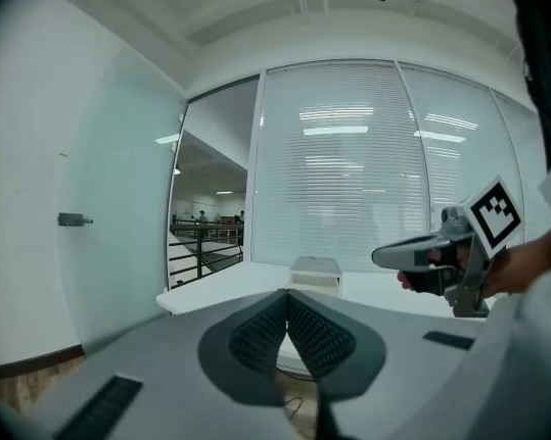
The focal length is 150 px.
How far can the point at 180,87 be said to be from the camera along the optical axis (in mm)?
1115

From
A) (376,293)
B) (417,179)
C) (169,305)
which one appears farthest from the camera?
(417,179)

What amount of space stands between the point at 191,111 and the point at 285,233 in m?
1.860

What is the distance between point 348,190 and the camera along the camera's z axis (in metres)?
0.786

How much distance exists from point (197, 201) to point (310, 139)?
11.603 feet

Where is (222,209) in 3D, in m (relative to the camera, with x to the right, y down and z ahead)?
(-1.377, -0.258, 3.890)

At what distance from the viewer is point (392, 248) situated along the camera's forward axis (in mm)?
179

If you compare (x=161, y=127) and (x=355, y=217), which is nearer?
(x=355, y=217)

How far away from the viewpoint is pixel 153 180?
109.8 cm

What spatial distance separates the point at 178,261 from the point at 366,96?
8.463 feet

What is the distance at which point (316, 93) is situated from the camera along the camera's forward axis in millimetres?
850

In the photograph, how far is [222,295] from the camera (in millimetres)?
491

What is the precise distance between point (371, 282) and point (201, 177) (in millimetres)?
4077

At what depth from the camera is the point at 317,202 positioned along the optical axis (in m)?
0.840

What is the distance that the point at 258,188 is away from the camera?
37.77 inches

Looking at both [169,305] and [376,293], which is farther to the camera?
[376,293]

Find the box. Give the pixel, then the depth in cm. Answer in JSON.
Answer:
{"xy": [315, 274], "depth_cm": 52.5}

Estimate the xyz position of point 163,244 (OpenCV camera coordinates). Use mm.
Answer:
(-1018, 230, 1233)
